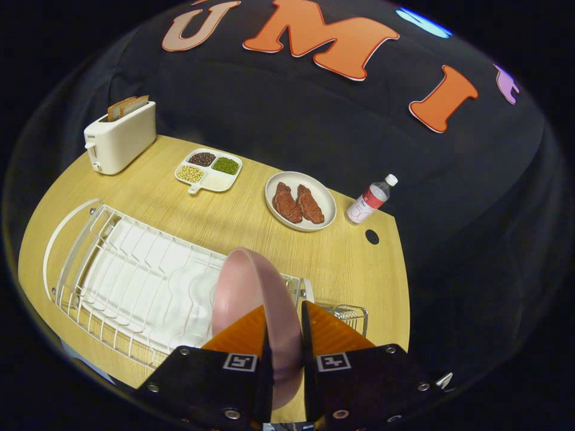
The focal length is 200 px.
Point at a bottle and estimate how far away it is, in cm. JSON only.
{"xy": [368, 202], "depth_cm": 45.2}
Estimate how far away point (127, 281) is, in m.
0.242
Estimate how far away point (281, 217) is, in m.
0.427
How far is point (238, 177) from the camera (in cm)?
49.3
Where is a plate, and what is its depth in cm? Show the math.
Position in the image: (294, 178)
Endpoints: (266, 184), (334, 218)
Apparent size = √((334 − 266)² + (218 − 184)²) = 76 px
Physical size ≈ 19.9 cm
Distance = focal length × physical size / apparent size = 200 × 19.9 / 76 = 52.4 cm
